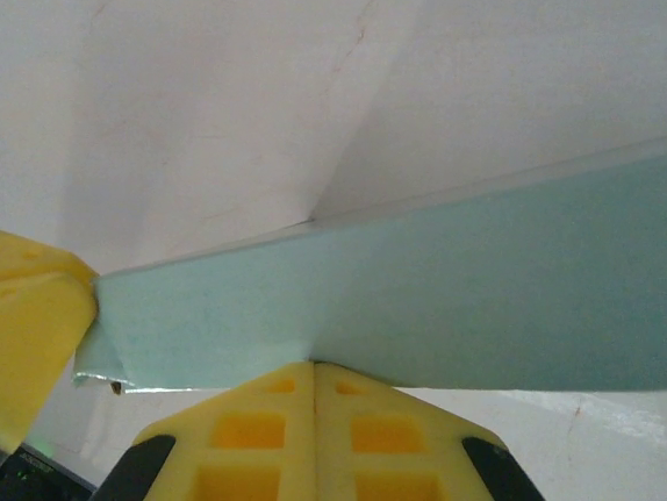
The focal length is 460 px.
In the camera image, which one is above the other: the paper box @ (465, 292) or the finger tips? The paper box @ (465, 292) appears above the finger tips in the camera image.
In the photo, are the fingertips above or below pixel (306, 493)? In the photo, the fingertips are above pixel (306, 493).
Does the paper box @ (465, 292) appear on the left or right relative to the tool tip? The paper box @ (465, 292)? right.
